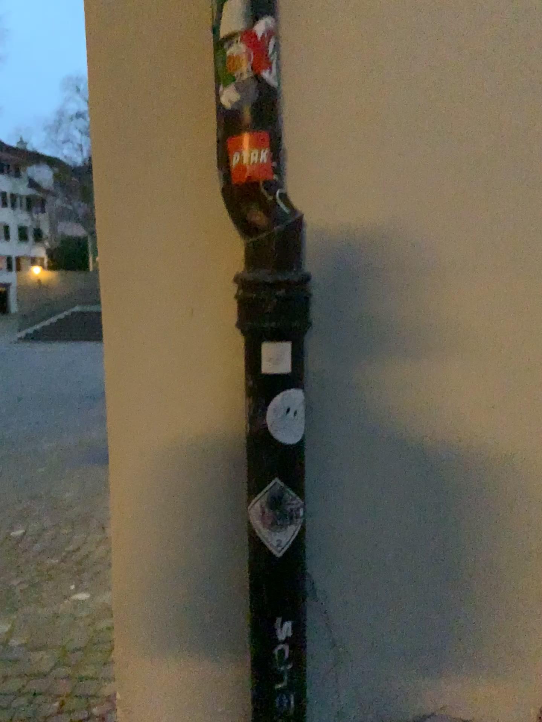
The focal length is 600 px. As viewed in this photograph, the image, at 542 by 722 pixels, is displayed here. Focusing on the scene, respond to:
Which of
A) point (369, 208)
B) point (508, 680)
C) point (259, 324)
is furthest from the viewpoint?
point (508, 680)

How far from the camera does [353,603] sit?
113 cm

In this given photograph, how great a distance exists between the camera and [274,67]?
93cm

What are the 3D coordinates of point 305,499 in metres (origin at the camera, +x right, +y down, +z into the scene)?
(0.06, 0.27, 1.11)

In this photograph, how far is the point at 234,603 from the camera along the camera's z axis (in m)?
1.13

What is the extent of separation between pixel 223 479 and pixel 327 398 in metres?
0.24

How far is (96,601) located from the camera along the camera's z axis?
9.69ft

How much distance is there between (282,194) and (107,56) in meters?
0.39

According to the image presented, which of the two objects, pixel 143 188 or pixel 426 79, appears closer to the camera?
pixel 426 79

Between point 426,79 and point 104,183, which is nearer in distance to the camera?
point 426,79

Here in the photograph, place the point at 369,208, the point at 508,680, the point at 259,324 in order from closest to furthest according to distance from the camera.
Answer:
the point at 259,324 < the point at 369,208 < the point at 508,680

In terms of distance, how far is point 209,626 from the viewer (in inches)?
45.1

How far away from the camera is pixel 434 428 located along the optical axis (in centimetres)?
105

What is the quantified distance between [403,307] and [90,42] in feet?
2.29

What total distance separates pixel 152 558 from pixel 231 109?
2.64 feet

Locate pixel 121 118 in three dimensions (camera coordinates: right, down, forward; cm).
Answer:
(-25, -40, 103)

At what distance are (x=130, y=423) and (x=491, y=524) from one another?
2.20 ft

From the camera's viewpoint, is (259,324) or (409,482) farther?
(409,482)

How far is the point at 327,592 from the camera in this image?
1134mm

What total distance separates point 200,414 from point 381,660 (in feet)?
1.89

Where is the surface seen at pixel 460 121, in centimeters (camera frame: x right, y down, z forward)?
(31, -37, 97)

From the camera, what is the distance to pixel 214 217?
1043mm

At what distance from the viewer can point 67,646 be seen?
2.59 metres
